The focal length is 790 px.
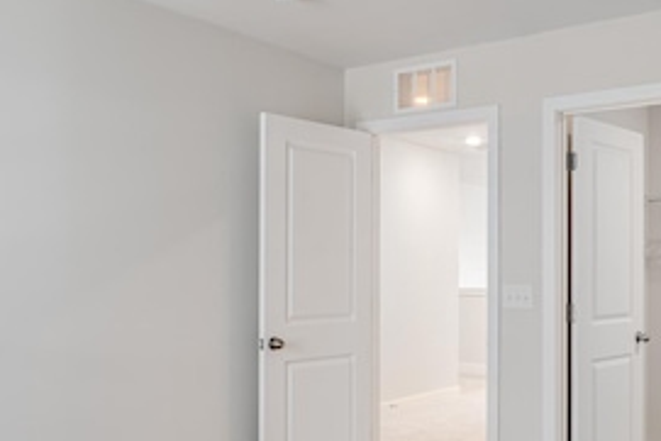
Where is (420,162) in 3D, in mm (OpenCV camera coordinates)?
(889, -550, 7614)

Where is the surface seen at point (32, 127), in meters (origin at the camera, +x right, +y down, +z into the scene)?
(-1.09, -0.33, 3.10)

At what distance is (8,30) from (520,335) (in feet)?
8.18

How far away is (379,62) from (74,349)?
2.18m

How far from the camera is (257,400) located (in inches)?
152

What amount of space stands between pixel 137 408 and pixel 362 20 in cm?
195

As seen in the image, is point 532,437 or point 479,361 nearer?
point 532,437

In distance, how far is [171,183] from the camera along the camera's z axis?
357cm

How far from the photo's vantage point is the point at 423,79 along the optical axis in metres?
4.14

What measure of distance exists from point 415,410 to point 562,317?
11.4 ft

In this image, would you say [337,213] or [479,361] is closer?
[337,213]

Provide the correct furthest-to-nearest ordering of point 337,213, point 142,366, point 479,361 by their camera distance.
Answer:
point 479,361, point 337,213, point 142,366

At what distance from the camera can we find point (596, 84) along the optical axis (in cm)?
353

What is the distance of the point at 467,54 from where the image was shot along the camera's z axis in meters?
3.96

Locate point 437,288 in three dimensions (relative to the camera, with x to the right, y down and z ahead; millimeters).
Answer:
(1088, 690, 7791)

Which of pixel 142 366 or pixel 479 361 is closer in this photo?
pixel 142 366

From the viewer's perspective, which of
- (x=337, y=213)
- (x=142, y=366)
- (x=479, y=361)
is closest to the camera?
(x=142, y=366)

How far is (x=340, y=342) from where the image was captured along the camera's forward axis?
407 cm

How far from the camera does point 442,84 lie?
4052mm

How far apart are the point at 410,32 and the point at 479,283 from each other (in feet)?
17.7

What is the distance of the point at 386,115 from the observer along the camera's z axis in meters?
4.29

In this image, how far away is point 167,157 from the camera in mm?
3558

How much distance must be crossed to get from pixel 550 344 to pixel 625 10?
4.98 feet
